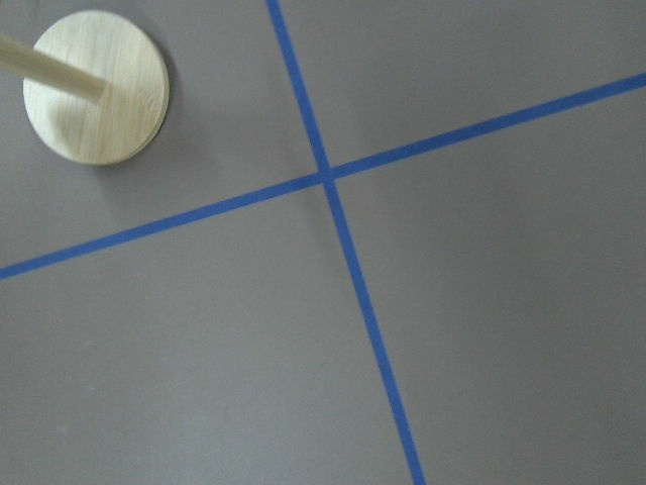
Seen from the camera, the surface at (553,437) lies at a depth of 38.1 cm.
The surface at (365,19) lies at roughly 37.0 cm from the camera.
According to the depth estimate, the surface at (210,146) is 39.4 cm from the camera.
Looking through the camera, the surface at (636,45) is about 34.8 cm away.
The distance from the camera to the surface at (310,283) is 39.4 cm.
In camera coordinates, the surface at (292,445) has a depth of 40.9 cm.
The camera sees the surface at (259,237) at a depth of 39.6 cm.
